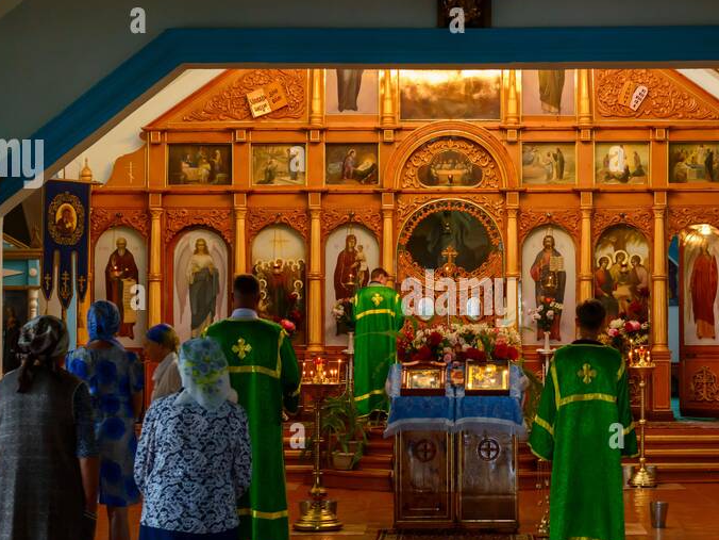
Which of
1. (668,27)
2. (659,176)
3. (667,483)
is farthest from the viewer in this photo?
(659,176)

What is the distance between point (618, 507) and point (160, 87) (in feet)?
14.5

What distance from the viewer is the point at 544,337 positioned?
17252mm

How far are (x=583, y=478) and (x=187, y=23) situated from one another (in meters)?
4.25

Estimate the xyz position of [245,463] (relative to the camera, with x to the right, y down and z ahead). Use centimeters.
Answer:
(-45, 76, 548)

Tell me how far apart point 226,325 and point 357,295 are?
8205 mm

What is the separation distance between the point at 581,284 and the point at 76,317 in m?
6.71

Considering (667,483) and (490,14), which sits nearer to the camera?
(490,14)

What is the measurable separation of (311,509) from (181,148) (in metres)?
9.28

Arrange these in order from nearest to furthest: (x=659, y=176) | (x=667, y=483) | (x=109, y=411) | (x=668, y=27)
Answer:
(x=109, y=411) → (x=668, y=27) → (x=667, y=483) → (x=659, y=176)

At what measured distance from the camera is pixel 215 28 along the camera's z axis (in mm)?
10002

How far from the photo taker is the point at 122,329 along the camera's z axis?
19244 millimetres

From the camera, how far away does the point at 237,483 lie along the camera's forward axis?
546 cm

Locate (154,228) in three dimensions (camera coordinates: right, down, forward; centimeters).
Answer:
(-277, -55, 1924)

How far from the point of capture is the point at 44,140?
9.84 meters

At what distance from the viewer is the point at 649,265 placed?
18.8m

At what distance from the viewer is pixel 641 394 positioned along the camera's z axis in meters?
13.8

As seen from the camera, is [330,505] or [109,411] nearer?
[109,411]

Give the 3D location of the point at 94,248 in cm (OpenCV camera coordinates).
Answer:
(-360, -28, 1936)

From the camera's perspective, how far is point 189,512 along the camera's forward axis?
532cm

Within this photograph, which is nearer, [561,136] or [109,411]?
[109,411]

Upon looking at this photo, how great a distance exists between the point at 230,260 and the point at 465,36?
32.3 feet

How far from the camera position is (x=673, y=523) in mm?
11293
